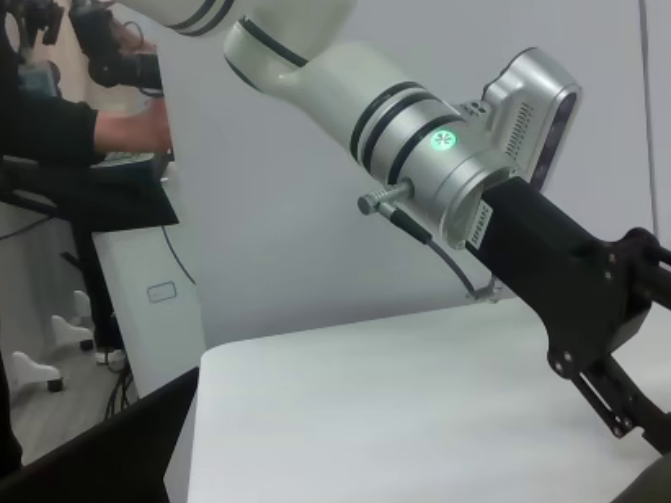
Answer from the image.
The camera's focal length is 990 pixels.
<question>Are the camera and the point at (653, 57) separated by more than 1900 mm?
A. Yes
B. No</question>
<answer>B</answer>
<question>Tell me which of the point at (472, 232) and the point at (257, 278) is more distant from the lens.
A. the point at (257, 278)
B. the point at (472, 232)</question>
<answer>A</answer>
<question>Please tell me the depth of the point at (368, 351) as seen from the camera.
A. 379 mm
B. 772 mm
C. 186 mm
D. 91 mm</question>
<answer>B</answer>
<question>Tell me the distance from the viewpoint to the point at (301, 283).
A. 1822 mm
B. 870 mm</question>
<answer>B</answer>
